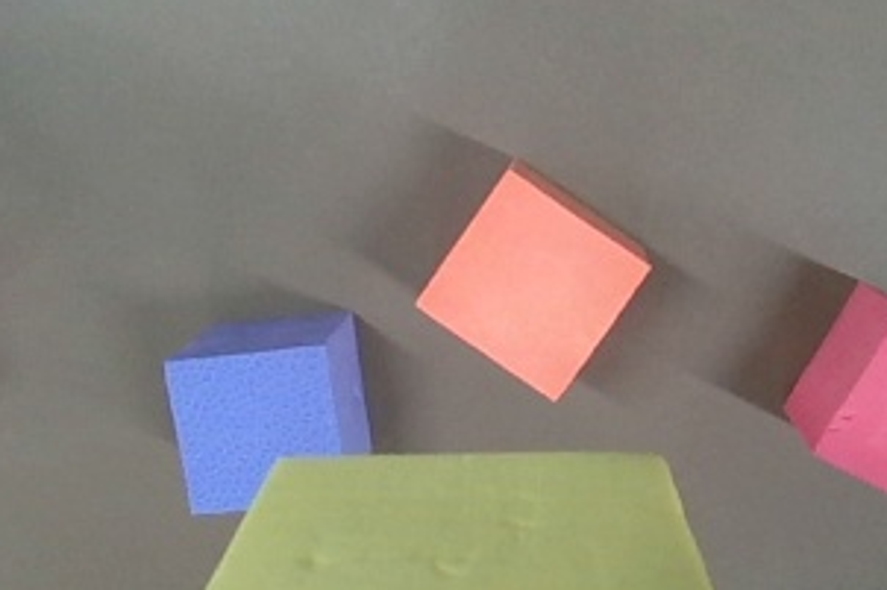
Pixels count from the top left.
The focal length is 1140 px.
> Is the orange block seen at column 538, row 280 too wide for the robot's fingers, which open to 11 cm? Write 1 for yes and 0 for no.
0
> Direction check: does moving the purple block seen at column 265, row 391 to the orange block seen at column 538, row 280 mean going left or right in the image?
Right.
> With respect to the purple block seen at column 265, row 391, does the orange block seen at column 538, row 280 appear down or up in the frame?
Up.
